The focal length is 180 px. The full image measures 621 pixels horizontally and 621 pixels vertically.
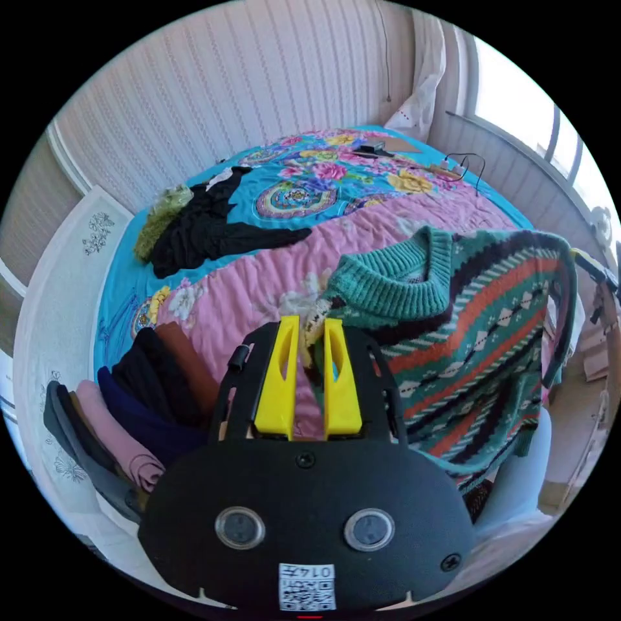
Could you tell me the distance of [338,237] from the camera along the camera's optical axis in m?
0.55

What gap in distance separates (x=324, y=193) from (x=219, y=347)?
71.0cm

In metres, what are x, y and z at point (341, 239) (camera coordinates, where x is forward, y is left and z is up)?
(0.543, -0.091, 0.247)

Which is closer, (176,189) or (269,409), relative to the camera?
(269,409)

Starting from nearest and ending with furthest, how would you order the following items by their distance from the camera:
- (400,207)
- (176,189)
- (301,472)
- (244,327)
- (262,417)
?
(301,472)
(262,417)
(244,327)
(400,207)
(176,189)

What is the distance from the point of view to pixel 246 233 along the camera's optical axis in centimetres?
61.6

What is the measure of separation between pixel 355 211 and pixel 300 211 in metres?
0.21

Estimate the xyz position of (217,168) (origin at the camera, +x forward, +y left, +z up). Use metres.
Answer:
(1.042, 0.754, 1.180)

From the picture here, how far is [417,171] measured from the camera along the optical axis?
71.2 centimetres

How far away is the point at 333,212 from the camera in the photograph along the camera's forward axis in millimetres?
611

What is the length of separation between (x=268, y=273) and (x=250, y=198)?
20.74 inches

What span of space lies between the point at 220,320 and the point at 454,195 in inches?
45.29

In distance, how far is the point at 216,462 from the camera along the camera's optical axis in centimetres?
4.3

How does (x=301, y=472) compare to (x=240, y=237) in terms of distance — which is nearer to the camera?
(x=301, y=472)

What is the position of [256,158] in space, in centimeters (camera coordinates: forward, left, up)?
(97.4, 40.0, 113.0)

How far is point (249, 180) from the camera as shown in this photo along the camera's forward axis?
82.3 cm

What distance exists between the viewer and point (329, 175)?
2.421 feet

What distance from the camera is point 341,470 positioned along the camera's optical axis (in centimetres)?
4.3

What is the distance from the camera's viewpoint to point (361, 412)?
0.215 ft

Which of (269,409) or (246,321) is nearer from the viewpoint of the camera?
(269,409)

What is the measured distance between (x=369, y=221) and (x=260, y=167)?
0.85 meters

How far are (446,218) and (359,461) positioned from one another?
82.9 centimetres

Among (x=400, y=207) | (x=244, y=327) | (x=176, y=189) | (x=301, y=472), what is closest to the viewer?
(x=301, y=472)
